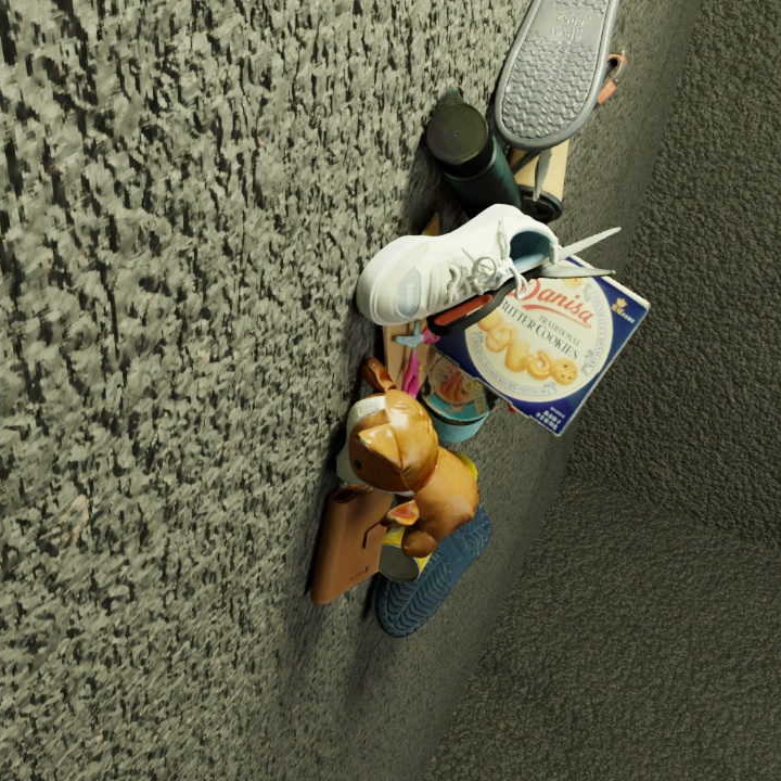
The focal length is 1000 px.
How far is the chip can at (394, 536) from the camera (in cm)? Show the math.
Edges: (467, 455), (386, 578)
True size parallel to the image plane ≈ 20.5 cm
Size in the image = √((467 − 386)² + (578 − 455)²) = 147 px
Distance = focal length × true size ÷ size in the image = 1000 × 20.5 ÷ 147 = 139.5 cm
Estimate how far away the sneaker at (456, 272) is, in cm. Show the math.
Edges: (355, 301), (547, 225)
True size parallel to the image plane ≈ 20.0 cm
Size in the image = √((547 − 355)² + (301 − 225)²) = 206 px
Distance = focal length × true size ÷ size in the image = 1000 × 20.0 ÷ 206 = 97.1 cm
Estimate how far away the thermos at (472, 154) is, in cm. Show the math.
Edges: (452, 89), (518, 208)
True size parallel to the image plane ≈ 14.1 cm
Size in the image = √((518 − 452)² + (208 − 89)²) = 136 px
Distance = focal length × true size ÷ size in the image = 1000 × 14.1 ÷ 136 = 103.7 cm
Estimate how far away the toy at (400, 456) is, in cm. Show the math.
Edges: (362, 372), (477, 510)
True size parallel to the image plane ≈ 18.4 cm
Size in the image = √((477 − 362)² + (510 − 372)²) = 180 px
Distance = focal length × true size ÷ size in the image = 1000 × 18.4 ÷ 180 = 102.2 cm
